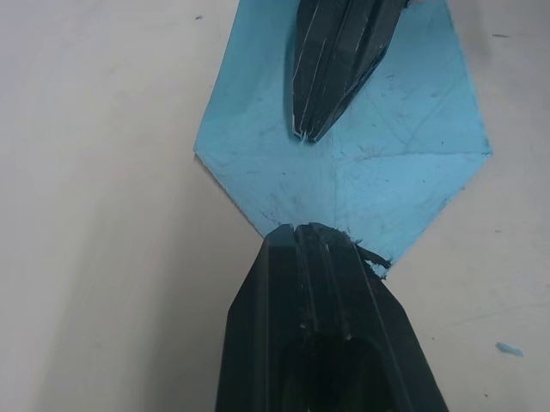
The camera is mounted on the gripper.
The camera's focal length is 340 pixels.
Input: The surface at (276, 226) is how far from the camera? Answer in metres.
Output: ~0.098 m
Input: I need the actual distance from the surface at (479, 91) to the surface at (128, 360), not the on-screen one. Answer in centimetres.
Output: ~13.6 cm
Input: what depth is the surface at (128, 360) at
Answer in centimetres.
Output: ~8.8 cm
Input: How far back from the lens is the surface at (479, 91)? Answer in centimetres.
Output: ~11.3 cm
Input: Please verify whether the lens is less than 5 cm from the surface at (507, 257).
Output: No
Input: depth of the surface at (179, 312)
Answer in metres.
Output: ~0.093 m
